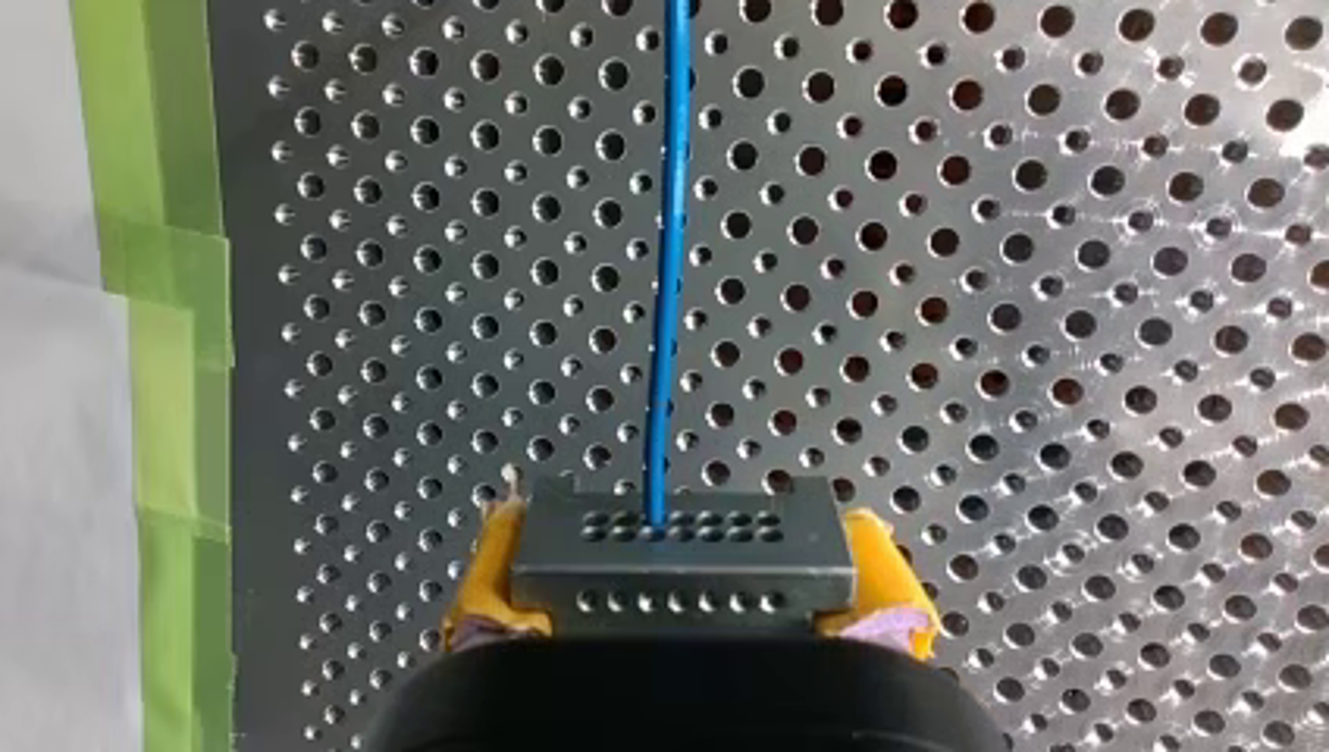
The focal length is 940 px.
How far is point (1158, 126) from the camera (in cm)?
25.3
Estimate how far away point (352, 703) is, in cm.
36.4
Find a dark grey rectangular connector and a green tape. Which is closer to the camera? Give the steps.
Dark grey rectangular connector: pixel (744, 568), depth ≈ 11.0 cm
Green tape: pixel (139, 39), depth ≈ 30.6 cm
Compare the depths: 11.0 < 30.6
Answer: dark grey rectangular connector
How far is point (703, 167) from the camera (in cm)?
28.1
